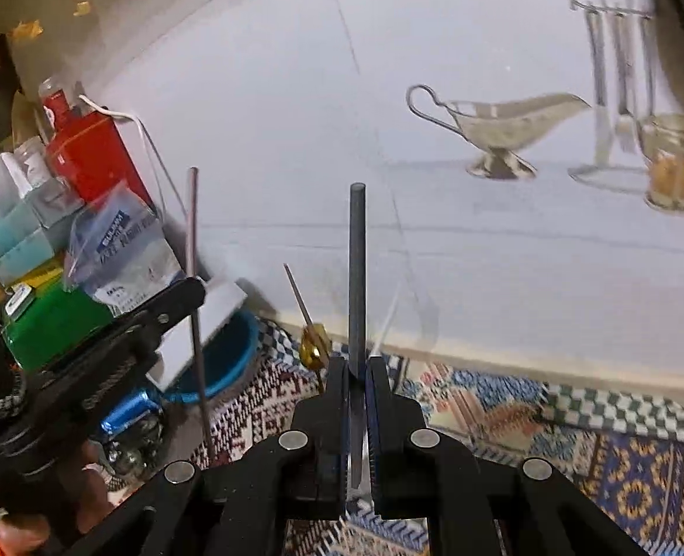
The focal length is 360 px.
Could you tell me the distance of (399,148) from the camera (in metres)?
0.28

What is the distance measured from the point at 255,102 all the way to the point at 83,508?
344 mm

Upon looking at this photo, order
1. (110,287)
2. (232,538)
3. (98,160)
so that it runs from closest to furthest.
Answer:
(232,538) < (110,287) < (98,160)

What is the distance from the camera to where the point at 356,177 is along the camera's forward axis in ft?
1.05

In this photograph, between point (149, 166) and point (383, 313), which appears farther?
point (149, 166)

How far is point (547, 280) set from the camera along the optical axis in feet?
0.93

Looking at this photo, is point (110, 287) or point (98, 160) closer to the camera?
point (110, 287)

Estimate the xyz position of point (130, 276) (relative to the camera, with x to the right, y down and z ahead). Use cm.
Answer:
(-27.5, -0.2, 41.2)

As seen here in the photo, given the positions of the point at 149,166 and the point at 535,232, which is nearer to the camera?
the point at 535,232

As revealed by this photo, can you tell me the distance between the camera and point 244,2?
0.785 ft

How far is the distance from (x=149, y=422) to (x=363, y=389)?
16.60 inches

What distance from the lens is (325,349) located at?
34.2cm

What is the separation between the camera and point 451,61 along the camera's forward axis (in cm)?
20.9

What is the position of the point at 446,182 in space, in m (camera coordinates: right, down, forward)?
(0.085, -0.078, 0.278)

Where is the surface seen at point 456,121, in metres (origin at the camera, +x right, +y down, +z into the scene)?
(0.084, -0.116, 0.239)

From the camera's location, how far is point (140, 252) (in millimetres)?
436

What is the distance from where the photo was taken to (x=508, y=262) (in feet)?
0.97

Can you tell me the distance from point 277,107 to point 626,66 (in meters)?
0.29

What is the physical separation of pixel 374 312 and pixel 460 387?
0.14 metres

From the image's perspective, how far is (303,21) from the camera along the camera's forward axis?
0.23 metres

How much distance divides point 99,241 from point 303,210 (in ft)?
0.91

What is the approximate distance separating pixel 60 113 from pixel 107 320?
340 mm

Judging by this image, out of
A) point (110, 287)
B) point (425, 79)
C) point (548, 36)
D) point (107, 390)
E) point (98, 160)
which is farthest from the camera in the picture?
point (98, 160)
